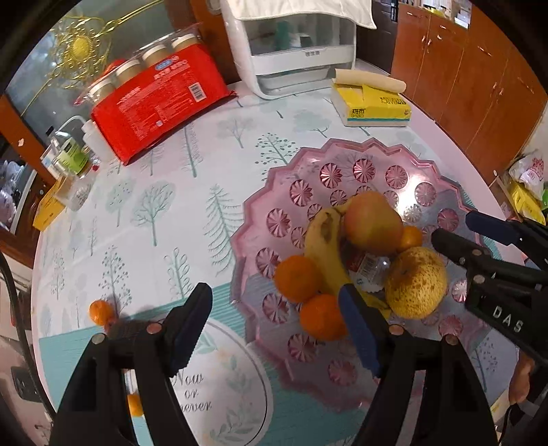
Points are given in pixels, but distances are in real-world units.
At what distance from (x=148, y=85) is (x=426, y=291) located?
1.736 ft

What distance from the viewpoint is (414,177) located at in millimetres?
209

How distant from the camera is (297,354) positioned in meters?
0.150

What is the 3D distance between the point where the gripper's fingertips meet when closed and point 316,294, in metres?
0.059

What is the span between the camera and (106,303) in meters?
0.221

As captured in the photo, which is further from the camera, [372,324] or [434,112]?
[434,112]

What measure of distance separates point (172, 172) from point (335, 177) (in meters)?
0.275

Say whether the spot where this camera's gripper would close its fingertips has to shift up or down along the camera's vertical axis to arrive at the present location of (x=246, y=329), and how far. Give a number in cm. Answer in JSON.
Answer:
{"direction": "down", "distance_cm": 4.0}

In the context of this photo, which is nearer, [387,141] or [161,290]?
[161,290]

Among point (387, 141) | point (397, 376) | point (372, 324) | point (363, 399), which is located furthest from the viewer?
point (387, 141)

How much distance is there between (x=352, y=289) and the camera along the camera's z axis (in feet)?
0.351

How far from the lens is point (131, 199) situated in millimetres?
325

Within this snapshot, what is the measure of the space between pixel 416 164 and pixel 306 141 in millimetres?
180

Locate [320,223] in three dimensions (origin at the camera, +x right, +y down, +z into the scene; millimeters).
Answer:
(48, -9, 208)

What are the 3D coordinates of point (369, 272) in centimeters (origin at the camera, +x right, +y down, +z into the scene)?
(10.9, 4.5, 21.6)

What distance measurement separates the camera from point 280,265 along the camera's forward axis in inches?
7.02

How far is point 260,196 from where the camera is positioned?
7.94 inches

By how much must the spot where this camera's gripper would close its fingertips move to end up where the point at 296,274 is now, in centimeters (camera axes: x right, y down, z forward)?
(2.0, -0.1, 4.0)

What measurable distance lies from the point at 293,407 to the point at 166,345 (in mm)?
186

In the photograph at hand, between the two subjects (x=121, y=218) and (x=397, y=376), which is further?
(x=121, y=218)

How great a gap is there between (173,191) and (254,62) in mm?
278

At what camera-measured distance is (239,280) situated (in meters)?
0.167

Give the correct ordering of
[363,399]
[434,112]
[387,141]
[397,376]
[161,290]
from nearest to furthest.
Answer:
[397,376] < [363,399] < [161,290] < [387,141] < [434,112]

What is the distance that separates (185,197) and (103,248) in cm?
19.1

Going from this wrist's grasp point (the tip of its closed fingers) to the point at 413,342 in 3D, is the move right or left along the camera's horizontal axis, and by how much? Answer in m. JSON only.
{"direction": "right", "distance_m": 0.058}

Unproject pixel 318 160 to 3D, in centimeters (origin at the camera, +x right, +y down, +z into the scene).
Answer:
(5.1, -8.0, 22.3)
